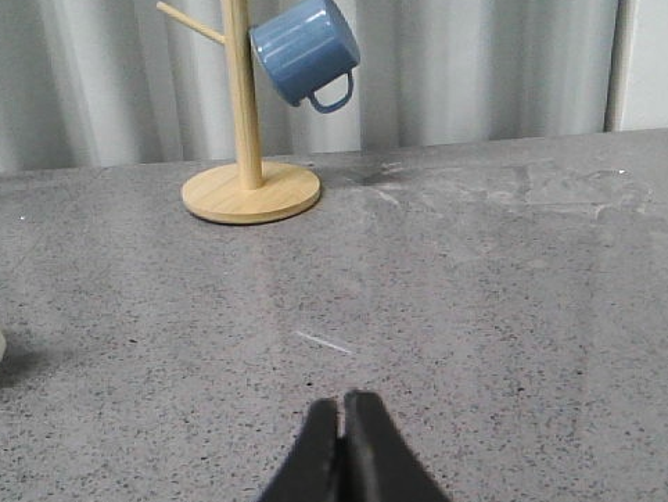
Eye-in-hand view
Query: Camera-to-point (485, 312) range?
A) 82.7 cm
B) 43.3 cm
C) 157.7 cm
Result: B) 43.3 cm
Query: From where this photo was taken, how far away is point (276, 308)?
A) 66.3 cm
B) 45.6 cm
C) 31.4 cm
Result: B) 45.6 cm
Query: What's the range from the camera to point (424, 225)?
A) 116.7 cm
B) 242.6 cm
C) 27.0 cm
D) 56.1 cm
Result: D) 56.1 cm
